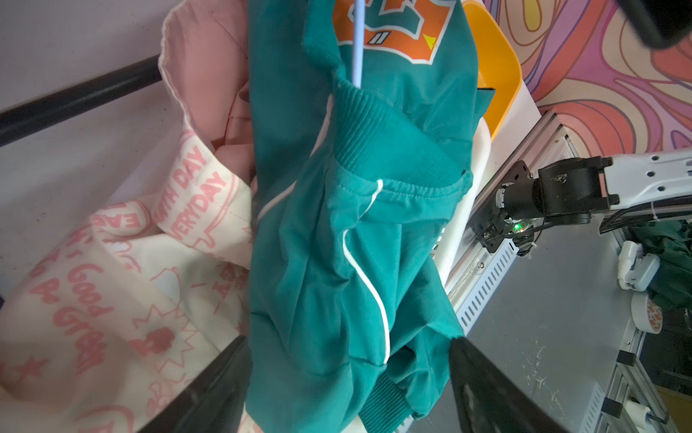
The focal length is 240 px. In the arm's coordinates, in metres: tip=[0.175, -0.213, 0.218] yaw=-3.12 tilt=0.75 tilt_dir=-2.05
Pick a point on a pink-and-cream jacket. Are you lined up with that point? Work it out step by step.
Pink-and-cream jacket: pixel (112, 300)
Spot straight below the gripper: (326, 332)
Offset right in the image ≈ -0.095 m
Offset up in the image ≈ 0.015 m
Image right, in the arm's axes = (cos(yaw), sin(yaw)) = (cos(-3.12), sin(-3.12)) = (-1.000, -0.022)
Image up, in the arm's axes = (-sin(yaw), cos(yaw)) = (0.022, -1.000)
Move = offset right · image right + offset up · image up = -0.095 · (-1.000, -0.022) + 0.015 · (0.022, -1.000) = (0.095, -0.013) m
New position = tip + move = (0.175, -0.213) + (0.095, -0.013) = (0.270, -0.226) m
Length of the move = √(0.095² + (-0.013)²) = 0.096 m
Lined up (within 0.02 m)? 0.096 ≥ 0.02, so no
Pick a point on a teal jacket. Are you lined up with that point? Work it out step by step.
Teal jacket: pixel (337, 231)
Spot straight below the gripper: (326, 332)
Offset right in the image ≈ -0.001 m
Offset up in the image ≈ 0.044 m
Image right, in the arm's axes = (cos(yaw), sin(yaw)) = (cos(-3.12), sin(-3.12)) = (-1.000, -0.022)
Image up, in the arm's axes = (-sin(yaw), cos(yaw)) = (0.022, -1.000)
Move = offset right · image right + offset up · image up = -0.001 · (-1.000, -0.022) + 0.044 · (0.022, -1.000) = (0.002, -0.044) m
New position = tip + move = (0.175, -0.213) + (0.002, -0.044) = (0.177, -0.257) m
Length of the move = √(0.002² + (-0.044)²) = 0.044 m
Lined up (within 0.02 m)? 0.044 ≥ 0.02, so no
